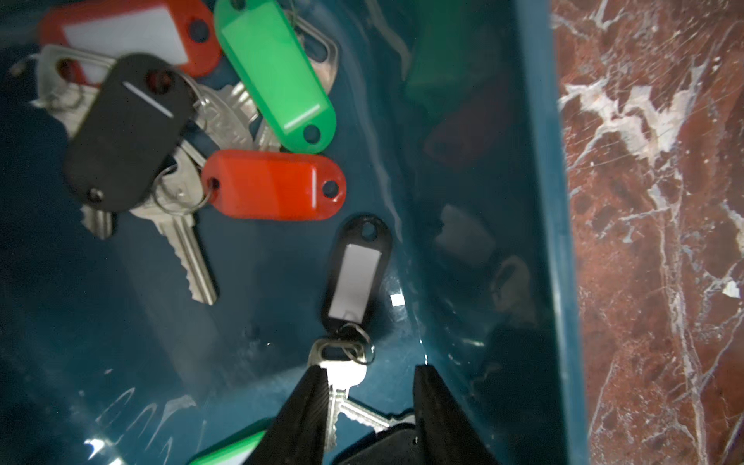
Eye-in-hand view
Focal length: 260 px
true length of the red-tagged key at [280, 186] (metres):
0.049
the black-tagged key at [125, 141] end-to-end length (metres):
0.049
